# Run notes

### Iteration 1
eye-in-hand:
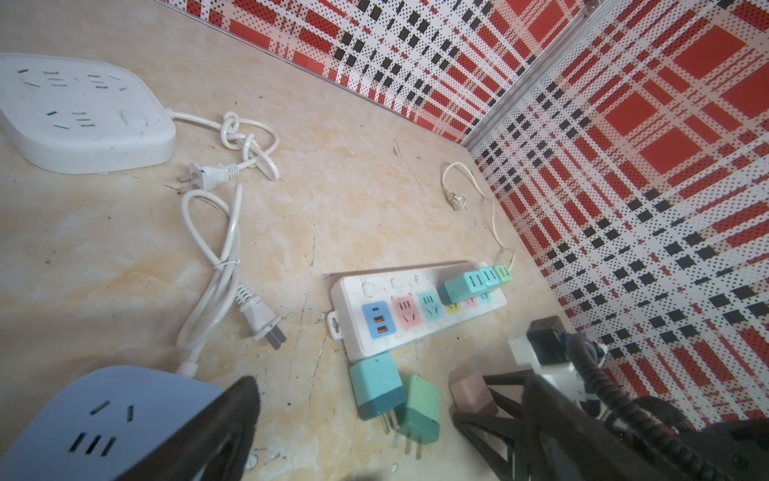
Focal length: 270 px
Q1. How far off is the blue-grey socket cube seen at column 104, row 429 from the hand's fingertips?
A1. 15.9cm

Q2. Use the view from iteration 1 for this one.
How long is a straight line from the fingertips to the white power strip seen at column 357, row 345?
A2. 16.8cm

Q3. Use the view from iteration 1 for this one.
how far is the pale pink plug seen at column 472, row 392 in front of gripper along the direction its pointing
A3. 13.6cm


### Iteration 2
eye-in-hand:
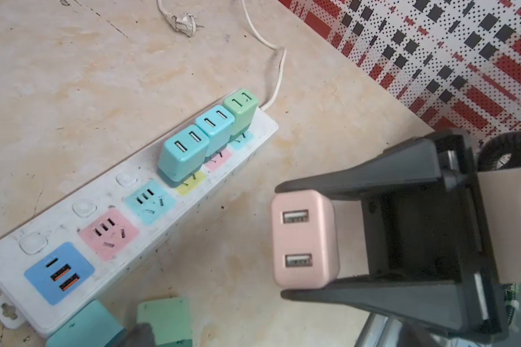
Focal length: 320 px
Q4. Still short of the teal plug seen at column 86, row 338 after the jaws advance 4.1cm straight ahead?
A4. Yep


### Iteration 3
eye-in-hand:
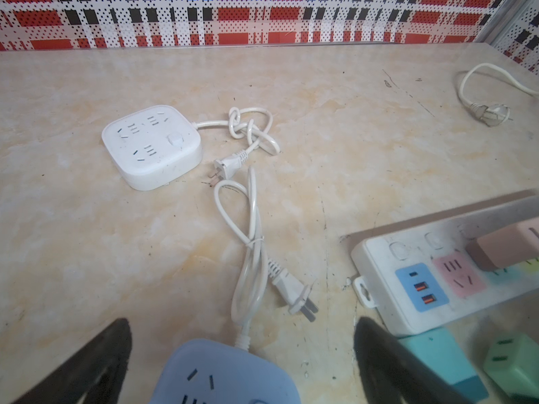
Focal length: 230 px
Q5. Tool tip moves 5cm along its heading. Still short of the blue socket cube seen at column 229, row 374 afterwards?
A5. Nope

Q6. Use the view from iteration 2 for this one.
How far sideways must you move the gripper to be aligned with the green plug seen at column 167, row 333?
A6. Left by 8.2cm

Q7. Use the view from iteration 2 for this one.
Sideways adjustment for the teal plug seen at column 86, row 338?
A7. Left by 13.4cm

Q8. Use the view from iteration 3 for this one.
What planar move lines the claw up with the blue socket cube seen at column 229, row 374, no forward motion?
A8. Left by 0.8cm and down by 8.1cm

